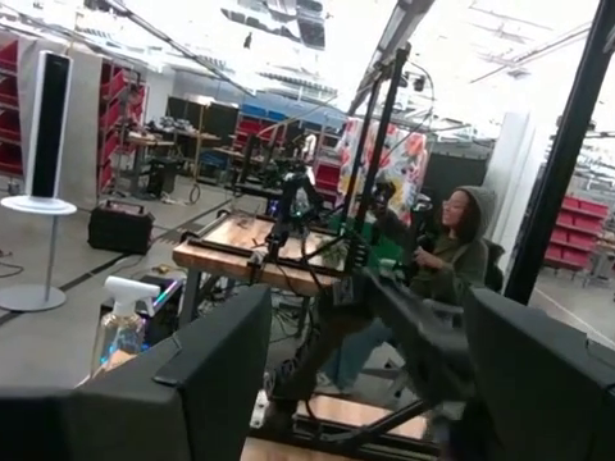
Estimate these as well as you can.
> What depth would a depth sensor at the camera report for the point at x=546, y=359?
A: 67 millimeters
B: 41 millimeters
A
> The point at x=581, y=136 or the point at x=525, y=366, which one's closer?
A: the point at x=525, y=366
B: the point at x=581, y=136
A
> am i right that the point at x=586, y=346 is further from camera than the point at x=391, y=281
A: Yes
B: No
B
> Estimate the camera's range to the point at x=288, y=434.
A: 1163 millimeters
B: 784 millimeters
B
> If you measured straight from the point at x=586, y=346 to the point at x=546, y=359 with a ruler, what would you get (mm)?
7 millimeters
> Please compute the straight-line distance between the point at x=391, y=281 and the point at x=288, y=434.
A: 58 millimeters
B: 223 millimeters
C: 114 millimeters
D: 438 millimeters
D
